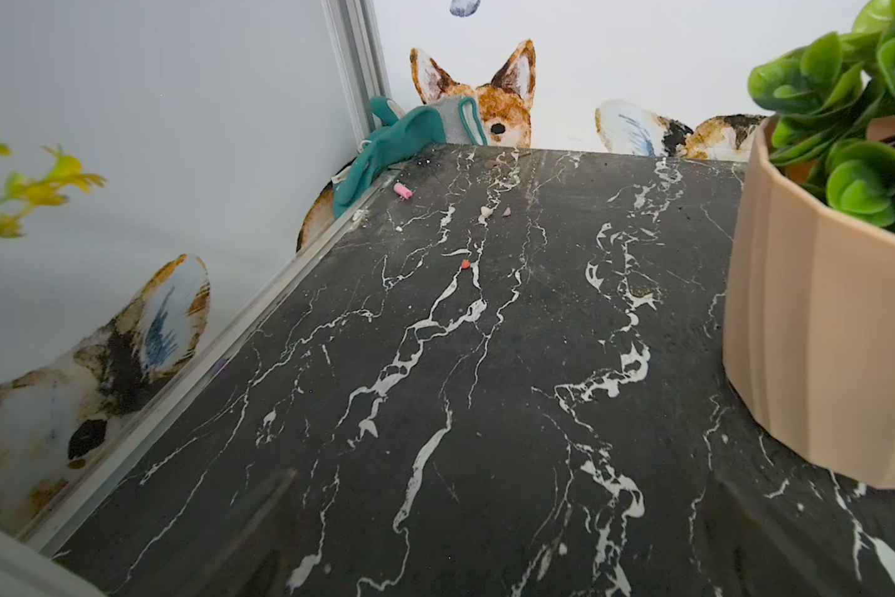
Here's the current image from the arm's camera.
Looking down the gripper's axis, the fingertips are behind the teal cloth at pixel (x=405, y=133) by 414mm.
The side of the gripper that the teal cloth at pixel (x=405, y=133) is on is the left.
